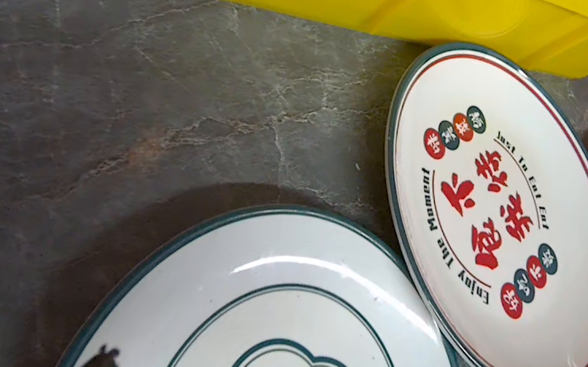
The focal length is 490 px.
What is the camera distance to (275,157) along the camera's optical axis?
0.25 metres

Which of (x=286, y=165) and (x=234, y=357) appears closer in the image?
(x=234, y=357)

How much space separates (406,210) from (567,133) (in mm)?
170

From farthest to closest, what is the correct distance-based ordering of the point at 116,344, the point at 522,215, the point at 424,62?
1. the point at 522,215
2. the point at 424,62
3. the point at 116,344

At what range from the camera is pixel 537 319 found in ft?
0.95

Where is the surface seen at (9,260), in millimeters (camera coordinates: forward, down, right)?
(192, 22, -96)

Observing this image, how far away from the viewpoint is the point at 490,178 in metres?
0.31

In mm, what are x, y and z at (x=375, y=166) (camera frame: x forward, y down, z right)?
(275, -10, 47)

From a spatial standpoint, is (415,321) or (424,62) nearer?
(415,321)

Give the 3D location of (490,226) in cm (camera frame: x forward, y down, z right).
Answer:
(29.4, 2.4, 12.1)

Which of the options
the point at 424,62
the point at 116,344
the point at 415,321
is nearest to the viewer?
the point at 116,344

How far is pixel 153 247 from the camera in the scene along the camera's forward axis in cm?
21.4

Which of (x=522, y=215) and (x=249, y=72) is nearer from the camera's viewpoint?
(x=249, y=72)

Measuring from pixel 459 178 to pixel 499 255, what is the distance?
4.8 cm

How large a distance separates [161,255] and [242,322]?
45 millimetres

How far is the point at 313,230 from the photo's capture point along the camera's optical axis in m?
0.23

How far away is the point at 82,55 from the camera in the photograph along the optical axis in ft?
0.71

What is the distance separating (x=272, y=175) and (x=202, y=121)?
0.134 feet

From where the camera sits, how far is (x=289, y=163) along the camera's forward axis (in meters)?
0.25

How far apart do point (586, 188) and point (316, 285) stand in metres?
0.23

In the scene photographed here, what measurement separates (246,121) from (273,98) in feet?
0.07

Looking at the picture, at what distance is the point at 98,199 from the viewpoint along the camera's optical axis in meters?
0.21

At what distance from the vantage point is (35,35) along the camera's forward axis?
0.21m
